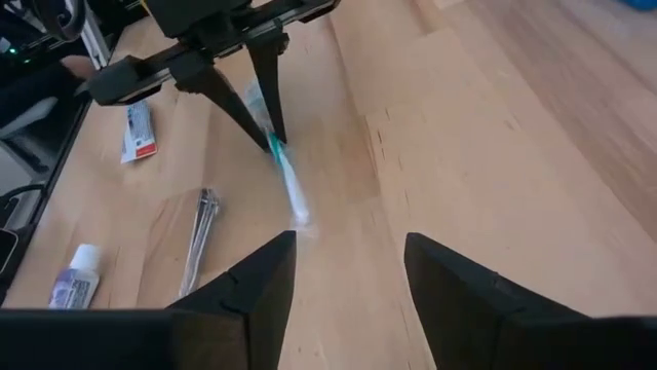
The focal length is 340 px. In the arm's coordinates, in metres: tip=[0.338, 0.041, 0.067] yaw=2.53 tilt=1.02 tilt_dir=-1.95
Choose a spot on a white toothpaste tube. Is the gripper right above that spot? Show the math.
White toothpaste tube: at (76, 283)
Going straight down, the gripper lands at: (402, 309)
Gap right in the image ≈ -0.226 m
Gap up in the image ≈ 0.033 m
Image right, in the arm's axes = (cos(yaw), sin(yaw)) = (cos(2.53), sin(2.53)) = (-0.819, 0.574)
Image up, in the arm's axes = (-sin(yaw), cos(yaw)) = (-0.574, -0.819)
Move = gap right · image right + gap up · image up = -0.226 · (-0.819, 0.574) + 0.033 · (-0.574, -0.819) = (0.166, -0.157) m
Goal = tip + move = (0.338, 0.041) + (0.166, -0.157) = (0.504, -0.116) m
Length of the move = √(0.166² + (-0.157)²) = 0.228 m
Lined up (within 0.02 m)? 0.228 ≥ 0.02, so no
